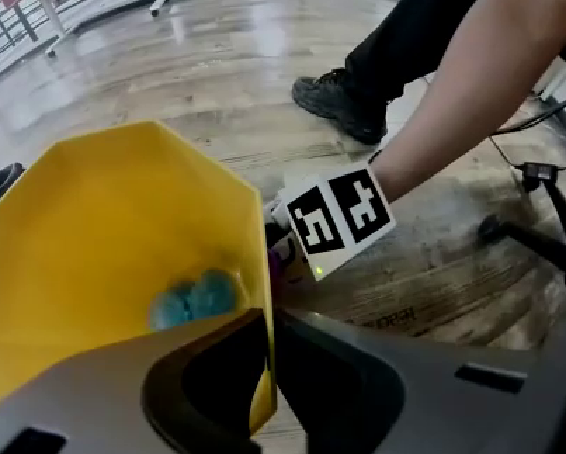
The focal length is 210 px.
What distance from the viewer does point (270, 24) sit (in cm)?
75.5

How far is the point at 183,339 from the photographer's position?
65 millimetres

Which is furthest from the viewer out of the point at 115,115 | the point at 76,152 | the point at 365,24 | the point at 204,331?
the point at 365,24

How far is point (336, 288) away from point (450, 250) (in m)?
0.273

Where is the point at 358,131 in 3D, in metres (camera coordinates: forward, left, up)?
(0.475, -0.188, 0.230)

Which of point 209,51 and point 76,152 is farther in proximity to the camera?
point 209,51

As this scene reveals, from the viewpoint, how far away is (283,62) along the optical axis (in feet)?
2.009

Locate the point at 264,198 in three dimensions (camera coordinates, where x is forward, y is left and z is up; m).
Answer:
(0.418, 0.036, 0.056)

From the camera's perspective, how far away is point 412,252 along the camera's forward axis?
0.395m

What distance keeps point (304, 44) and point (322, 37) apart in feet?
0.443

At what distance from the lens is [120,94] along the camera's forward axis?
1.730 feet

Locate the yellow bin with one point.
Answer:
[80, 232]

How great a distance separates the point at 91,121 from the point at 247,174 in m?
0.589

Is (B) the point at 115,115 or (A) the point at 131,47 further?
(A) the point at 131,47

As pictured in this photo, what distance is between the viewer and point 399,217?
42.1cm

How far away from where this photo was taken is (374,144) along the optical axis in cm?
48.9

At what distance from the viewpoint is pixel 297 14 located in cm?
82.7

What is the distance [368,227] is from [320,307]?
0.235 m

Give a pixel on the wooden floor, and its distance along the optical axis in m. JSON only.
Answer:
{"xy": [233, 65], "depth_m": 0.594}
